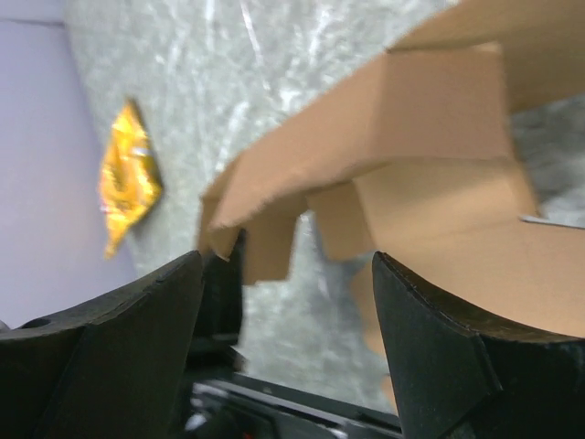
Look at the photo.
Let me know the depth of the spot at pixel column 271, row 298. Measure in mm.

about 398 millimetres

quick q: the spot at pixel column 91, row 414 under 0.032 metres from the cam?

no

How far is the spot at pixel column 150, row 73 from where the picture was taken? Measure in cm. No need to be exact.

about 49 centimetres

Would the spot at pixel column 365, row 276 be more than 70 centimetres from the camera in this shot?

no

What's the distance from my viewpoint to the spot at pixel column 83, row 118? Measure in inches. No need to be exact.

about 29 inches

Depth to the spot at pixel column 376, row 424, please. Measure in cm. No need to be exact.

about 33 centimetres

